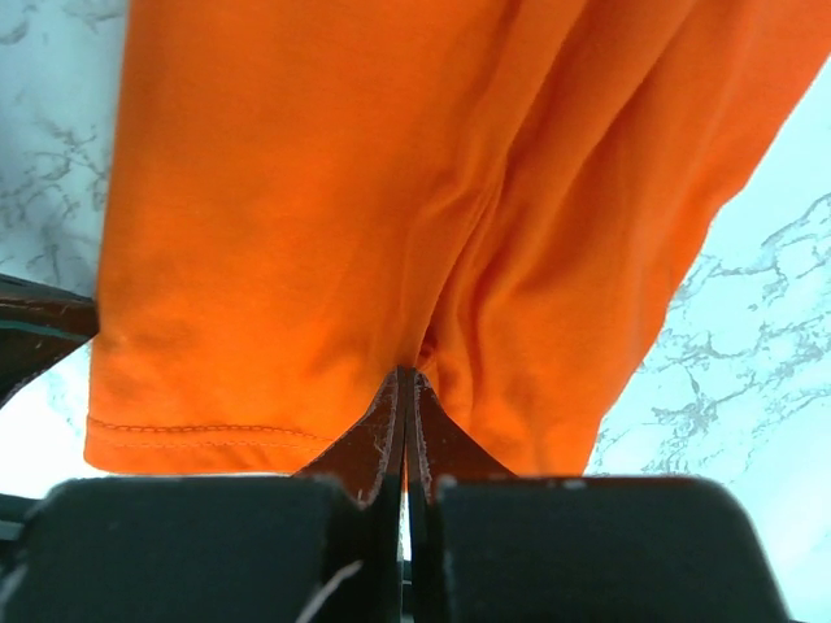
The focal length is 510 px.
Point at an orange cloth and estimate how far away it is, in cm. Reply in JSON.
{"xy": [471, 191], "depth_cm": 14.1}
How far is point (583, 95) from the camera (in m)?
0.136
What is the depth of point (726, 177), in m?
0.164
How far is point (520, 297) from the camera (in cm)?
16.1
